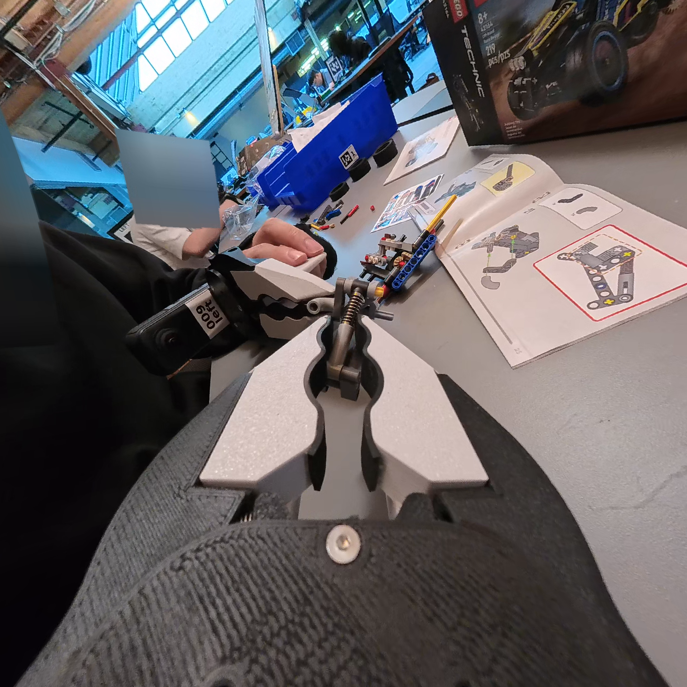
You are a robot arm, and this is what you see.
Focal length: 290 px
How far away from the viewer does the spot at pixel 407,337 sit?
=> 0.221 m
Estimate the distance between the camera and the spot at pixel 634,225.
=> 0.164 m
Using depth, how far is the spot at pixel 212,451 from the spot at pixel 407,337?
=> 0.174 m
Work out how far the spot at pixel 372,223 is from the camera's viewpoint.
=> 0.400 m
Quick one: depth of the spot at pixel 455,311?
=> 0.208 m
